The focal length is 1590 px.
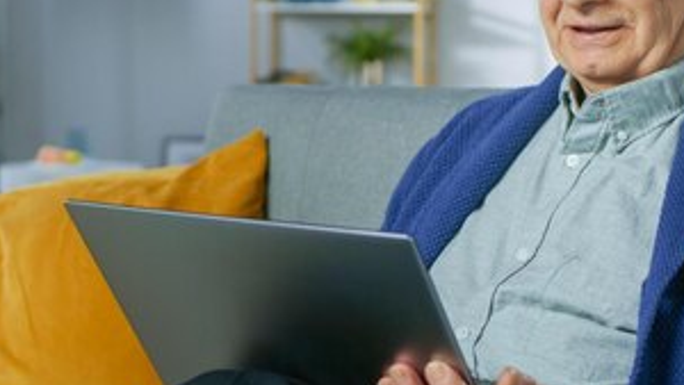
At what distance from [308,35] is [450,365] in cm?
534

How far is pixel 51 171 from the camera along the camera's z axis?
440 cm

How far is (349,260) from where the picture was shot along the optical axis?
1167mm

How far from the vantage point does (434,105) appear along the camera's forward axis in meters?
1.95

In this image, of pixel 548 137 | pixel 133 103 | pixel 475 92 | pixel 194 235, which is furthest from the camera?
pixel 133 103

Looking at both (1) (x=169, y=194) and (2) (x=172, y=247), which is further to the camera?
(1) (x=169, y=194)

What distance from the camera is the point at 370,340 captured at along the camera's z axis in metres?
1.21

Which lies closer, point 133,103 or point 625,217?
point 625,217

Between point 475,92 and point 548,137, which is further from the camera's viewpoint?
point 475,92

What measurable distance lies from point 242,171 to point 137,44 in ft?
15.0

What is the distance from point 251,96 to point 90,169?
244 cm

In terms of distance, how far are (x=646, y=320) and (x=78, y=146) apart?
13.3 ft

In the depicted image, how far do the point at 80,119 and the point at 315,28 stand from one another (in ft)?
3.49

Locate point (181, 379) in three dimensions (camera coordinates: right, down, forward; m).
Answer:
(-0.15, 0.18, 1.51)

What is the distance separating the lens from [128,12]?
655 centimetres

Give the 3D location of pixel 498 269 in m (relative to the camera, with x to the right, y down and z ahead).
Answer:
(0.16, 0.08, 1.58)

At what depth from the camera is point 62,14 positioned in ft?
21.7

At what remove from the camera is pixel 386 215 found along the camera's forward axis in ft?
5.86

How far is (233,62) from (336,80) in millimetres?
432

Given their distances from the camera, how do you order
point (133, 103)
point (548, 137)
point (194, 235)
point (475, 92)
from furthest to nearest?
1. point (133, 103)
2. point (475, 92)
3. point (548, 137)
4. point (194, 235)

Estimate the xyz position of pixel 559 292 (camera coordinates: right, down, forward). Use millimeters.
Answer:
(204, 94, 1483)

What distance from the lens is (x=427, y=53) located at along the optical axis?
6.24 meters

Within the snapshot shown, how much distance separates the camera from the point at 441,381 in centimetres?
108
